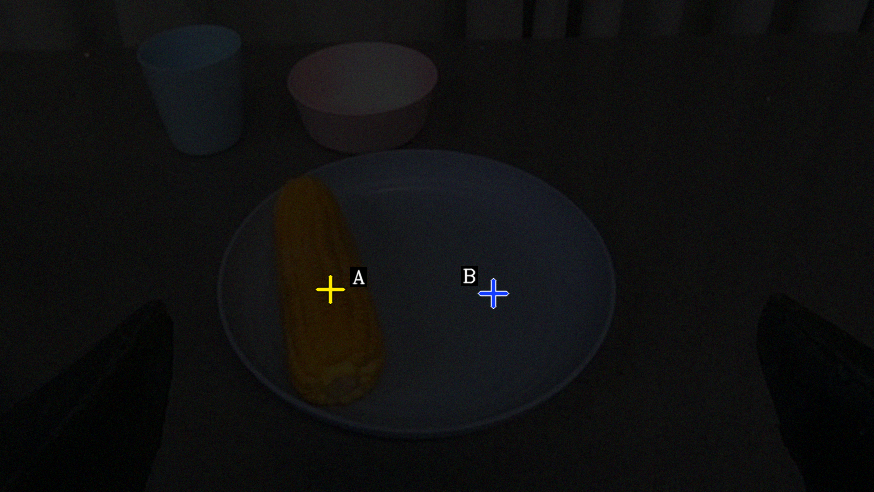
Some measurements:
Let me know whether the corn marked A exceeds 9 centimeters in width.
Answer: No
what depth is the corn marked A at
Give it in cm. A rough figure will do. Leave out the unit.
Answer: 36
